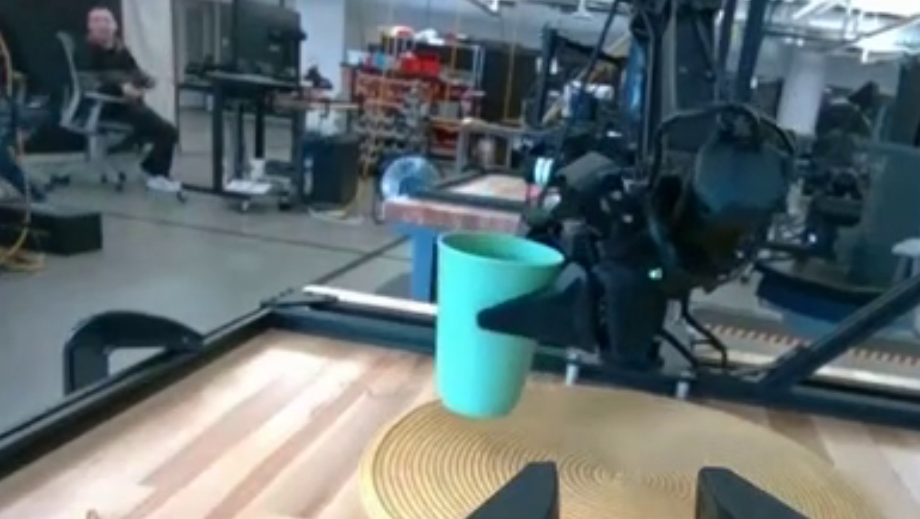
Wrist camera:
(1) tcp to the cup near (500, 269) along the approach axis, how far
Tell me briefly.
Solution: Around 44.0 cm forward.
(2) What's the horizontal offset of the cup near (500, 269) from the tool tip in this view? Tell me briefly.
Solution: Maybe 6.1 cm to the left.
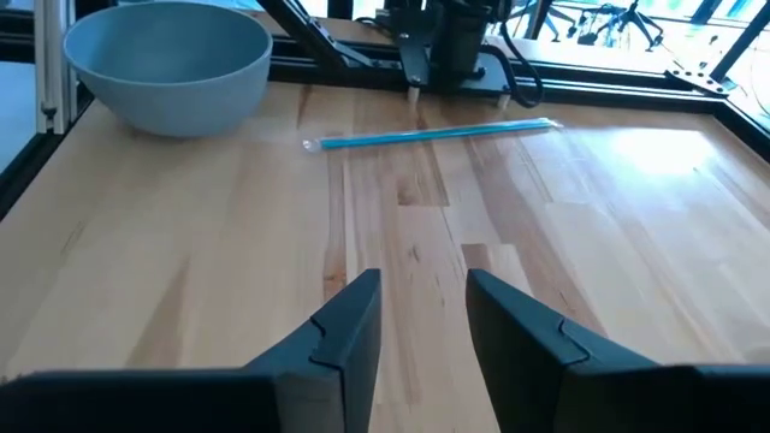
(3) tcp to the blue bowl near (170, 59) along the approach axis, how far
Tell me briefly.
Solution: Around 29.1 cm forward.
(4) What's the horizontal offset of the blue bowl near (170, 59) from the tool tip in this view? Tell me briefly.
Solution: Maybe 21.7 cm to the left.
